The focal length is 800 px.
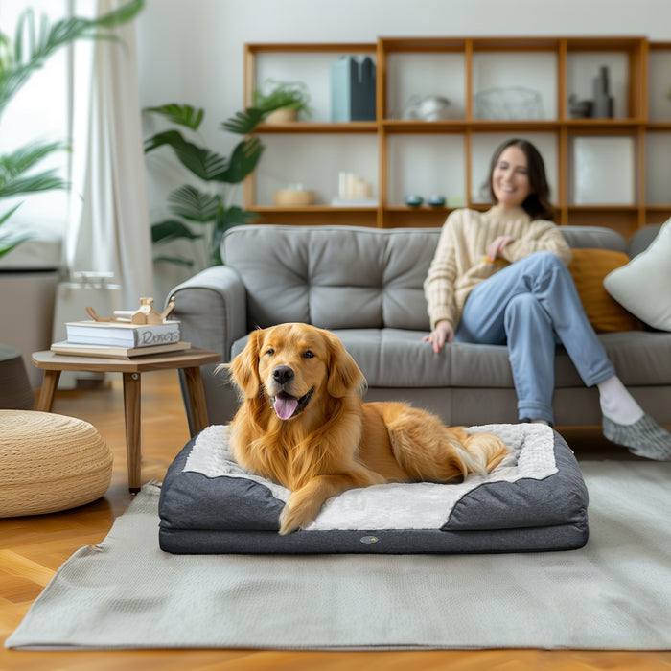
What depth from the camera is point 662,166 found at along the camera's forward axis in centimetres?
532

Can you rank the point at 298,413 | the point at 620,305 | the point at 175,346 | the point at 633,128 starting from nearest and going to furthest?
the point at 298,413 → the point at 175,346 → the point at 620,305 → the point at 633,128

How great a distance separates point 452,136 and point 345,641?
448 centimetres

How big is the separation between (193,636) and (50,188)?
9.87 ft

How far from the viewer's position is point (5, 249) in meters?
3.80

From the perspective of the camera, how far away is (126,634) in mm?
1336

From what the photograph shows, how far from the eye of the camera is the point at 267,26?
5.31 meters

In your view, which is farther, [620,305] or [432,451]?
[620,305]

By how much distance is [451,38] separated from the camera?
5102 mm

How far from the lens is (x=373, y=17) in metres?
5.29

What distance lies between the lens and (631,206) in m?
5.14

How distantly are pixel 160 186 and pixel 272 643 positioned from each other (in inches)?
176

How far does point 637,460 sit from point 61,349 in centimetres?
189

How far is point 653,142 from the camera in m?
5.31

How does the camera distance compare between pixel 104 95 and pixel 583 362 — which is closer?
pixel 583 362

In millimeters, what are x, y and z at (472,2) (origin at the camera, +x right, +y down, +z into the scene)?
(902, -2199, 5270)

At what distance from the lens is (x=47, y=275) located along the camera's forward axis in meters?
4.26

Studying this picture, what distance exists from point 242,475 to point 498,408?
1155mm

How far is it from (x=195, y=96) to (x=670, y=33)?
3.18 meters

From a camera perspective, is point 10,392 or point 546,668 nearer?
point 546,668

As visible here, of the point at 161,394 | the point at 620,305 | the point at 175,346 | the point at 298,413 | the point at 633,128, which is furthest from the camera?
the point at 633,128

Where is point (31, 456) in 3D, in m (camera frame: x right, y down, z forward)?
(-0.77, 0.31, 2.01)

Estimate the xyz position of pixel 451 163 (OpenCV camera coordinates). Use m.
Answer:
(0.77, -1.15, 5.36)
